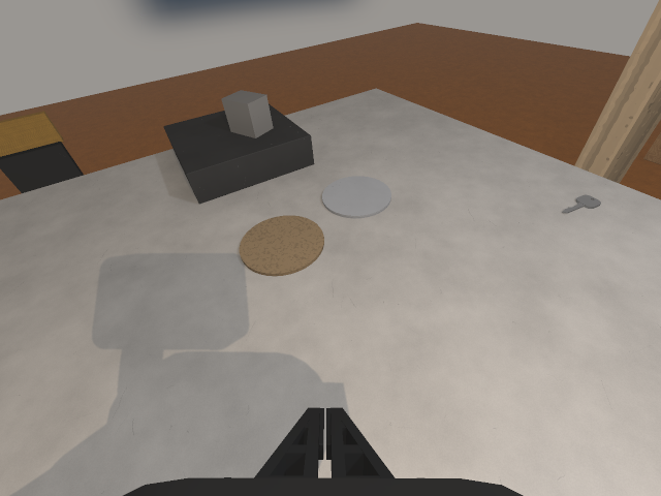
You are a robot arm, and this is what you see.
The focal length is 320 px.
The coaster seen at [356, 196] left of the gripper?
nope

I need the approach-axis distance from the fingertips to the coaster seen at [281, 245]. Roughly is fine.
24 cm

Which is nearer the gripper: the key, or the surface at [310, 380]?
the surface at [310, 380]

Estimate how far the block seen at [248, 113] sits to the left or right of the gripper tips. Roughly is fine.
left by 11 cm

